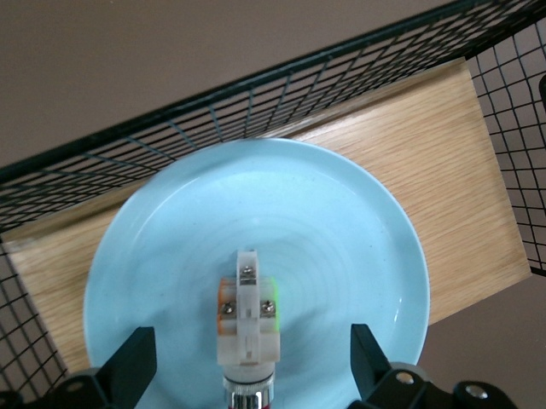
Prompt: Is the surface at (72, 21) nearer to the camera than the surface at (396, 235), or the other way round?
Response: It's the surface at (396, 235).

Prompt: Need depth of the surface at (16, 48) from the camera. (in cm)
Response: Somewhere near 31.2 cm.

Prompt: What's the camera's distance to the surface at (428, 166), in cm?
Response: Estimated at 20.6 cm.

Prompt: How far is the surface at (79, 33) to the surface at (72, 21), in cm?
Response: I'd say 1.2 cm.

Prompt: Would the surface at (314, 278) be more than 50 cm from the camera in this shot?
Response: No

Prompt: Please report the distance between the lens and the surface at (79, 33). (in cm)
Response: Depth: 31.9 cm.

